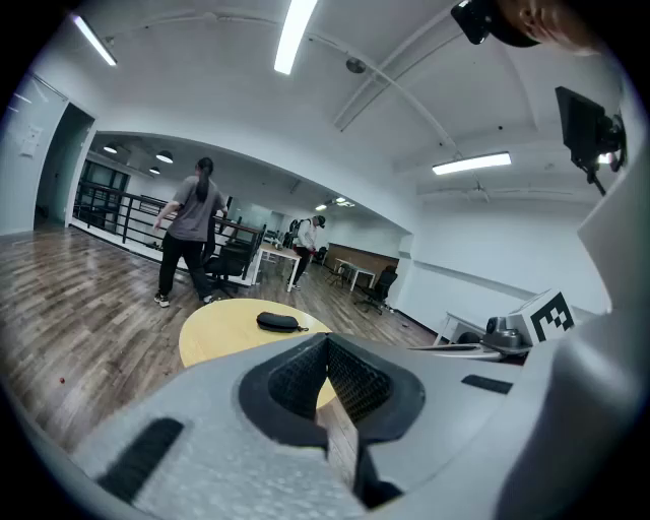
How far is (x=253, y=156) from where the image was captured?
2.098 meters

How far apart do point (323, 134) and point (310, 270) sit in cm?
442.5

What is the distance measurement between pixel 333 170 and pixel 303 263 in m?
1.985

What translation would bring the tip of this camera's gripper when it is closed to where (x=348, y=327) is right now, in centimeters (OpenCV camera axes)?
(35.9, 104.1, 220.6)

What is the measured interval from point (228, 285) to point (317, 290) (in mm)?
2051

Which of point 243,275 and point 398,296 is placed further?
point 398,296

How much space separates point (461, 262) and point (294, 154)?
3.902 m

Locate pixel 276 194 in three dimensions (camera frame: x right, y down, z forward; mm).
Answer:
(-1893, -2499, 5525)

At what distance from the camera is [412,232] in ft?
12.160

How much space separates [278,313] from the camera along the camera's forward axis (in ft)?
2.318

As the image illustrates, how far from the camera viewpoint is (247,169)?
485.4cm

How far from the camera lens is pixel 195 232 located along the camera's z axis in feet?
3.889

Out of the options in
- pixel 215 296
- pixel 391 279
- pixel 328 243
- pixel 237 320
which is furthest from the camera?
pixel 328 243

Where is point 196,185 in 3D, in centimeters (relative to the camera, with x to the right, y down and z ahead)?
(-116.0, -66.4, 105.9)

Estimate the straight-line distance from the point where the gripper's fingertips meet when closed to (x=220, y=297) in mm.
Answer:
2299

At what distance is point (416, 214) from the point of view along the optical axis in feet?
12.169

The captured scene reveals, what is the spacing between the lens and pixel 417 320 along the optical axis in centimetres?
327.0

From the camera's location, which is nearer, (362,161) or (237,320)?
(237,320)

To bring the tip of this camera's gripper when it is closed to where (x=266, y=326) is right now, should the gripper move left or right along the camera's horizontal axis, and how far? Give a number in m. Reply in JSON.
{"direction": "left", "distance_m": 0.231}

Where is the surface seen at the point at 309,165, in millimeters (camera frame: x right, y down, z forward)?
(-294, -1671, 2467)

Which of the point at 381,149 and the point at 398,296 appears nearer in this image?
the point at 381,149

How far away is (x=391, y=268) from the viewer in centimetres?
361.7

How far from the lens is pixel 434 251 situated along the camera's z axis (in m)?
3.253

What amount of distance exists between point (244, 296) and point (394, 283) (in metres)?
3.660

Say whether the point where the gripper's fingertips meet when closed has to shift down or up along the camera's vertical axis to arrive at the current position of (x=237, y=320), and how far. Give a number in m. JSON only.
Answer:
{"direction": "down", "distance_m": 0.188}

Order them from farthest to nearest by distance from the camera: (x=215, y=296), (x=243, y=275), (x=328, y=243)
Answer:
(x=328, y=243)
(x=243, y=275)
(x=215, y=296)

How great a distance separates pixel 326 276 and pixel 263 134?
4.639m
